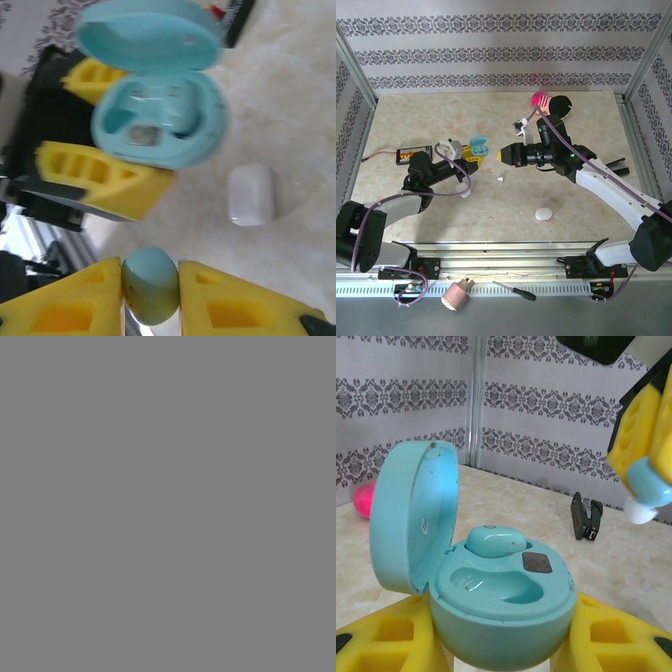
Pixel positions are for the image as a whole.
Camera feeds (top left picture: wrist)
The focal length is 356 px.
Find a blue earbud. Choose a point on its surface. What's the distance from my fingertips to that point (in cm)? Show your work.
Where the fingertips would meet: at (150, 278), depth: about 9.3 cm
Blue earbud: at (150, 280), depth: about 8.2 cm
Ahead = object depth - fingertip depth = 8.2 - 9.3 = -1.1 cm
Right of the fingertips: about 0.0 cm
Down from the fingertips: about -0.4 cm
Straight-line distance = sqrt(ahead^2 + right^2 + down^2) = sqrt((-1.1)^2 + 0.0^2 + (-0.4)^2) = 1.2 cm
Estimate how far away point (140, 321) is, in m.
0.087
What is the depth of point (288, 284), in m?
0.304
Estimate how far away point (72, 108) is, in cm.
20.4
